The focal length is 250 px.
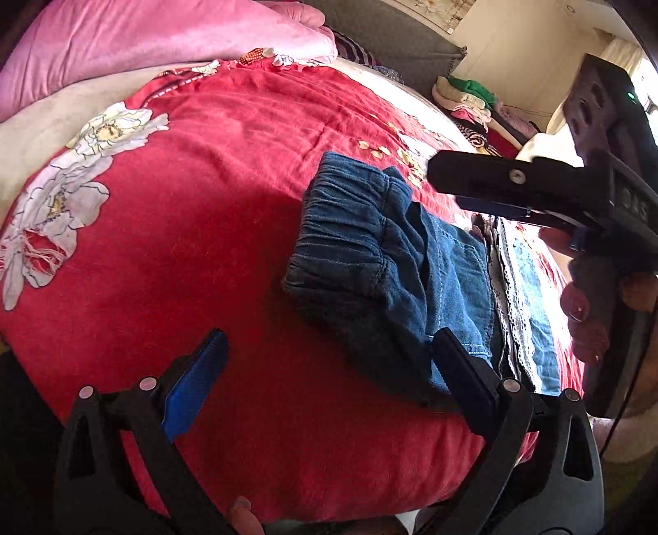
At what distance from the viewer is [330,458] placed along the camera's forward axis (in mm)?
98

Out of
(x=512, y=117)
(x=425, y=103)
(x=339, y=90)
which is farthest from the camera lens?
(x=512, y=117)

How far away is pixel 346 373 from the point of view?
12.3 centimetres

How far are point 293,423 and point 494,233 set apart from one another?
0.793ft

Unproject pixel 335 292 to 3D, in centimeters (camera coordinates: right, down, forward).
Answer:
(0.3, 1.1, 9.7)

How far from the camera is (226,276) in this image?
0.397 ft

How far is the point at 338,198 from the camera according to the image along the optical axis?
4.44 inches

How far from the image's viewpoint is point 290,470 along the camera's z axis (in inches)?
3.44

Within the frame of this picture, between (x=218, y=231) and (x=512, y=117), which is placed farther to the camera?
(x=512, y=117)

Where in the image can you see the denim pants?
(382, 263)

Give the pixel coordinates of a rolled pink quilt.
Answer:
(156, 37)

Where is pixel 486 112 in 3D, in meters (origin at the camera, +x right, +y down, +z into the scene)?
(1.151, -1.089, 1.337)

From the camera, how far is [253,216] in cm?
14.8

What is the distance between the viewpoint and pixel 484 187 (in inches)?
3.24

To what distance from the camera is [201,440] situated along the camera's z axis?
0.078 metres

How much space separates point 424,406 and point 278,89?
0.367 metres

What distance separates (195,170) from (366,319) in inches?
5.57

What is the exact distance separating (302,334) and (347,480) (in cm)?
8.5

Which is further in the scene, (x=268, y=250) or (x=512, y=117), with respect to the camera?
(x=512, y=117)
